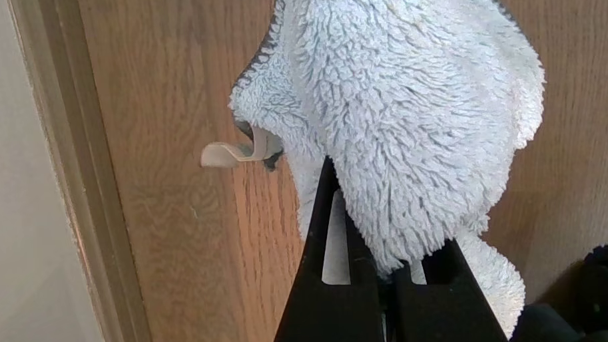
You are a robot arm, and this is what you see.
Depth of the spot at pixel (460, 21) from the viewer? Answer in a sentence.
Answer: It's roughly 13.2 centimetres from the lens.
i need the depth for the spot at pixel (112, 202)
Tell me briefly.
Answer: 50.7 centimetres.
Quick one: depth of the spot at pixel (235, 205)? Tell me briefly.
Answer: About 52.1 centimetres.
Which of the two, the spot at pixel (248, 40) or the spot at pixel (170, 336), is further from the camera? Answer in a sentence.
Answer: That would be the spot at pixel (170, 336).
